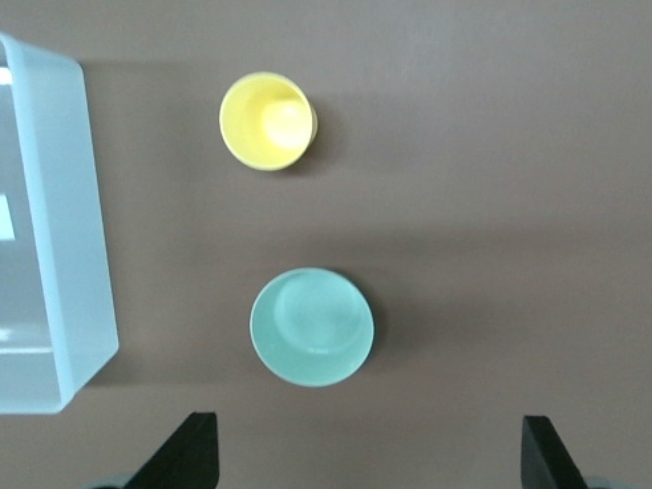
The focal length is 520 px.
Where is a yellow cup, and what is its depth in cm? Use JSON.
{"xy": [270, 124], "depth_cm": 49.3}
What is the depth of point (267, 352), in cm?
51.9
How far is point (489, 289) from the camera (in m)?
0.54
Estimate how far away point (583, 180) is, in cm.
51.0
